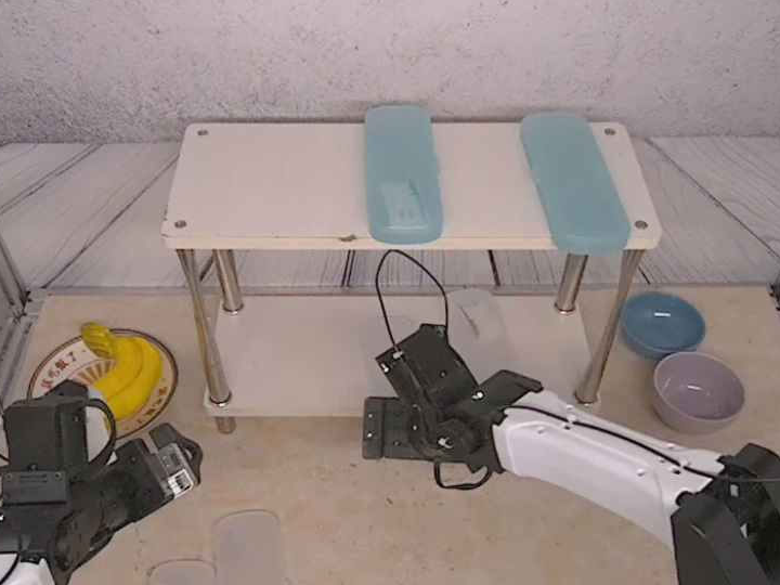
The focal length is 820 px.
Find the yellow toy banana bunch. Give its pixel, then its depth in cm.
(129, 376), 106.5 cm
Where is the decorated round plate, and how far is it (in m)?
(69, 361), 1.145 m
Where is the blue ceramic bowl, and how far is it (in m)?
(657, 325), 1.169 m
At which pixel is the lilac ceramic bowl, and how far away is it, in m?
(693, 392), 1.077 m
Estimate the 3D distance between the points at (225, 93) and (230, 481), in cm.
49.1
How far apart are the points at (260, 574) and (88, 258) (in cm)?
57.6
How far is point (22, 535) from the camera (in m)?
0.571
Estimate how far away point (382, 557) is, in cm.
95.7
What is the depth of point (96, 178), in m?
1.121
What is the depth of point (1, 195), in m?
1.144
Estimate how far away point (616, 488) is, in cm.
58.7
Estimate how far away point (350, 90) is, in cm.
103.0
